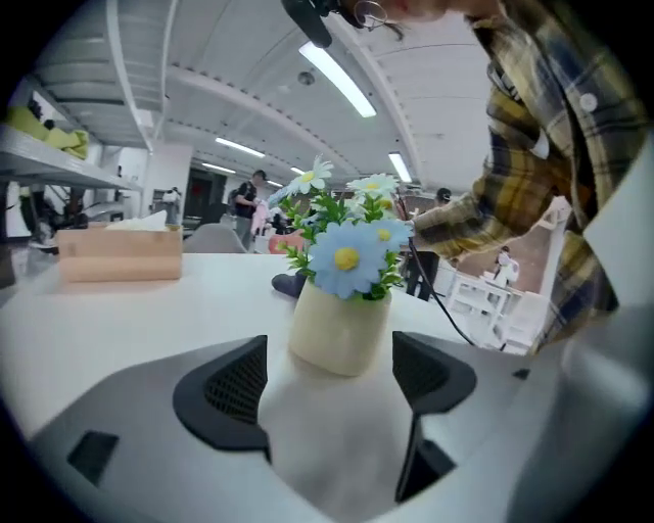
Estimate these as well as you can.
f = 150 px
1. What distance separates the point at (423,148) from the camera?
2.3 m
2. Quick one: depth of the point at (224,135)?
2.9 m
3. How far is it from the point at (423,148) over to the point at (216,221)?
3.6 m
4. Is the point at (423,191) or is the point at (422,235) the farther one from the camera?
the point at (423,191)
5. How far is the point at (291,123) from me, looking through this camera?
2.4 m
